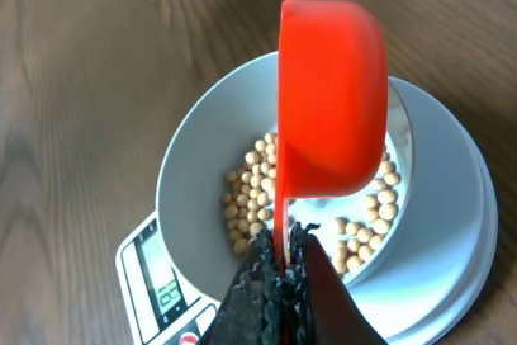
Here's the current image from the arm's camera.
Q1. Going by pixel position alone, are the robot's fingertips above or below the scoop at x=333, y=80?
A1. Below.

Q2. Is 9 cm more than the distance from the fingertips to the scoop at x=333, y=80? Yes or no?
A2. Yes.

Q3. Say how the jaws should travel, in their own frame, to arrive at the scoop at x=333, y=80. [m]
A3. Right 0.016 m, then up 0.037 m, then forward 0.029 m.

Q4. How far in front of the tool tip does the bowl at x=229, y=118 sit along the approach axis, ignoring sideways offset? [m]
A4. Approximately 0.130 m.

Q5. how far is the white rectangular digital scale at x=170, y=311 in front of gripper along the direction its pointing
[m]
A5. Approximately 0.099 m.

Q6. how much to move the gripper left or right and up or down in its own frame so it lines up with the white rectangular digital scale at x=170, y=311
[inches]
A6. Left 2.4 in, then down 5.0 in.

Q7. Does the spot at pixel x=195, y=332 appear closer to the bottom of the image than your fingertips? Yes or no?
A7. Yes.

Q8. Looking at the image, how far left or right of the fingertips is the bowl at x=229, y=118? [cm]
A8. Left 2.3 cm.

